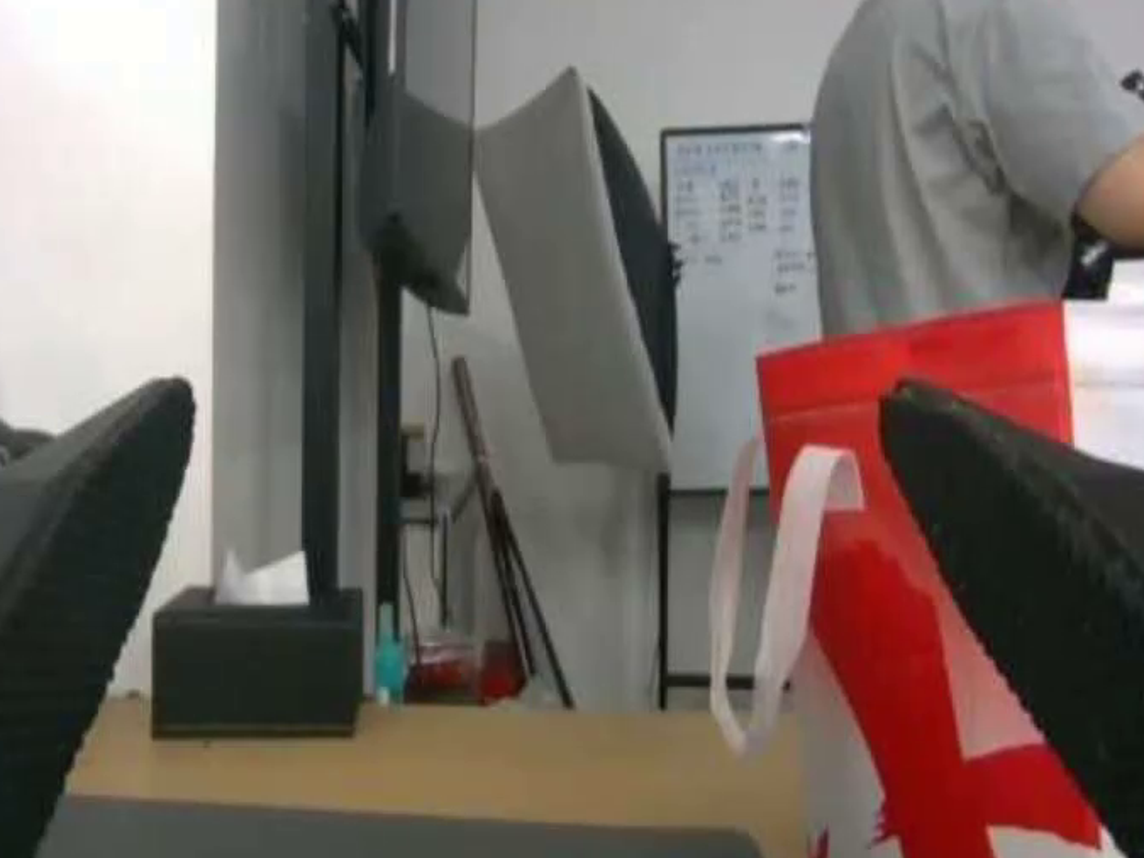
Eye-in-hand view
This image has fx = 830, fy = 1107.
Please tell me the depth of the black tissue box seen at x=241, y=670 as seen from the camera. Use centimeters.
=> It's about 81.7 centimeters away.
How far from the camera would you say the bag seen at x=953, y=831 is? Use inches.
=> Looks like 13.6 inches.
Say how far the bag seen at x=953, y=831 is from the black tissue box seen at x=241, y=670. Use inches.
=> About 25.3 inches apart.
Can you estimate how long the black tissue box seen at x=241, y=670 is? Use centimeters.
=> Probably 20.6 centimeters.
